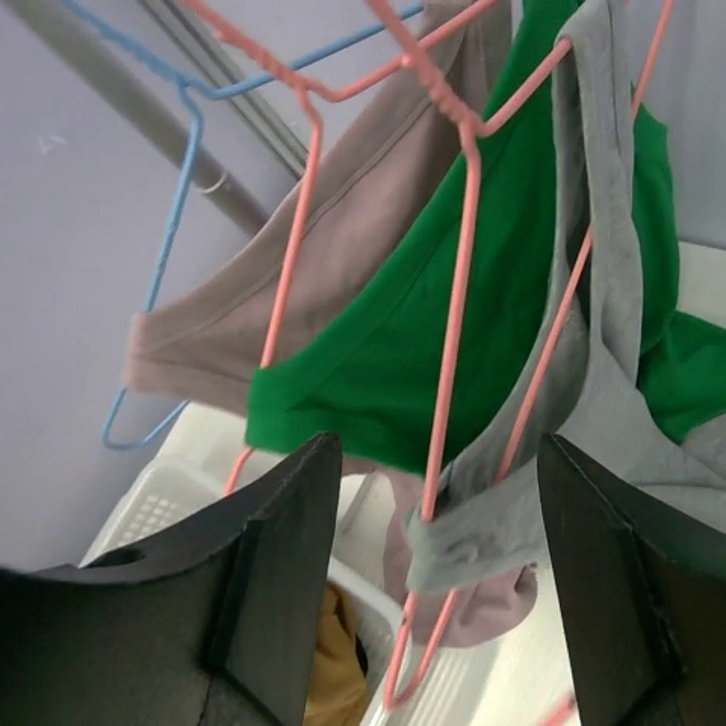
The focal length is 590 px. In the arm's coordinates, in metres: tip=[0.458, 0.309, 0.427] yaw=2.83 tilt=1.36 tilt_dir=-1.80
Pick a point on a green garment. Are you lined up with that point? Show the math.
Green garment: at (363, 381)
Where the gripper would land if it went straight down: (621, 601)
Gap right in the picture ~ -0.081 m
Gap up in the picture ~ 0.078 m
Picture right, in the arm's axes = (cos(yaw), sin(yaw)) = (cos(2.83), sin(2.83)) = (-0.952, 0.307)
Picture up, in the arm's axes = (-sin(yaw), cos(yaw)) = (-0.307, -0.952)
Move = gap right * picture right + gap up * picture up = -0.081 * (-0.952, 0.307) + 0.078 * (-0.307, -0.952) = (0.053, -0.099) m
Goal = tip + move = (0.458, 0.309) + (0.053, -0.099) = (0.511, 0.210) m
Distance to move = sqrt(0.053**2 + (-0.099)**2) = 0.112 m
Lined up (within 0.02 m)? 0.112 >= 0.02, so no
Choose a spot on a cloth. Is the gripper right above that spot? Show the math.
Cloth: at (194, 348)
Where the gripper would land if it went straight down: (621, 601)
Gap right in the picture ~ -0.178 m
Gap up in the picture ~ 0.108 m
Picture right, in the arm's axes = (cos(yaw), sin(yaw)) = (cos(2.83), sin(2.83)) = (-0.952, 0.307)
Picture up, in the arm's axes = (-sin(yaw), cos(yaw)) = (-0.307, -0.952)
Move = gap right * picture right + gap up * picture up = -0.178 * (-0.952, 0.307) + 0.108 * (-0.307, -0.952) = (0.136, -0.157) m
Goal = tip + move = (0.458, 0.309) + (0.136, -0.157) = (0.594, 0.152) m
Distance to move = sqrt(0.136**2 + (-0.157)**2) = 0.208 m
Lined up (within 0.02 m)? 0.208 >= 0.02, so no
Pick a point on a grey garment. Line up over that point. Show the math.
Grey garment: at (484, 533)
Where the gripper would land if it went straight down: (621, 601)
Gap right in the picture ~ -0.022 m
Gap up in the picture ~ 0.001 m
Picture right, in the arm's axes = (cos(yaw), sin(yaw)) = (cos(2.83), sin(2.83)) = (-0.952, 0.307)
Picture up, in the arm's axes = (-sin(yaw), cos(yaw)) = (-0.307, -0.952)
Move = gap right * picture right + gap up * picture up = -0.022 * (-0.952, 0.307) + 0.001 * (-0.307, -0.952) = (0.021, -0.008) m
Goal = tip + move = (0.458, 0.309) + (0.021, -0.008) = (0.479, 0.301) m
Distance to move = sqrt(0.021**2 + (-0.008)**2) = 0.022 m
Already lined up (within 0.02 m)? 0.022 >= 0.02, so no
